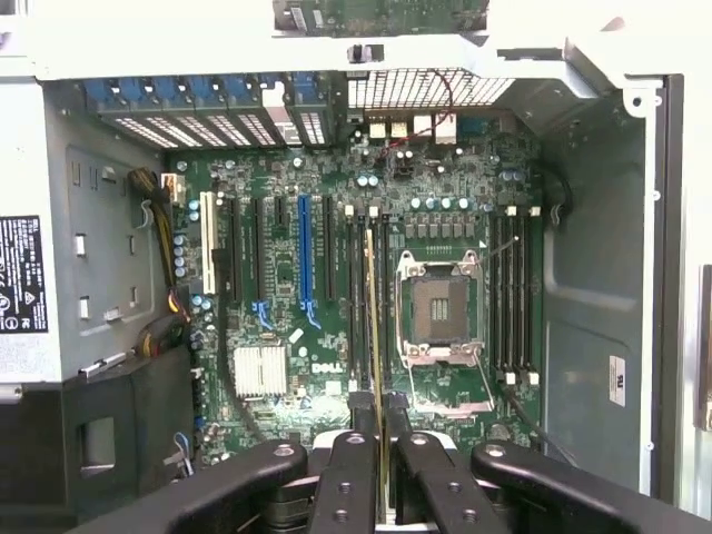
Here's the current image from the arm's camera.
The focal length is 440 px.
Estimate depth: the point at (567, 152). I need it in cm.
33.8cm
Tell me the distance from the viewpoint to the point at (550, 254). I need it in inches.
14.9in
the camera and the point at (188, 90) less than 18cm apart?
No
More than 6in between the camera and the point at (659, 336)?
Yes
